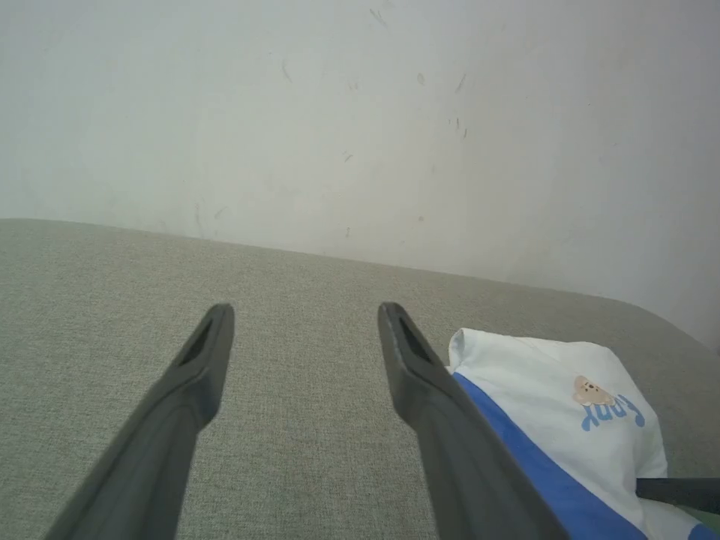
What distance separates pixel (382, 270) from the camera, in centimeters? Answer: Around 51 centimetres
Tell me the distance between pixel (662, 270) and pixel (263, 68). Answer in centimeters. Answer: Around 87 centimetres
For my depth test, please say which of pixel (662, 270) and pixel (274, 239) is the farther object. Answer: Pixel (662, 270)
How far off is pixel (19, 226) from pixel (479, 499), in centimeters? Answer: Around 58 centimetres
Could you estimate how far pixel (526, 196) is from the camera, in centimeters? Answer: Around 68 centimetres
Can you estimate how far pixel (526, 196) is from pixel (274, 239), in centimeters? Answer: Around 45 centimetres
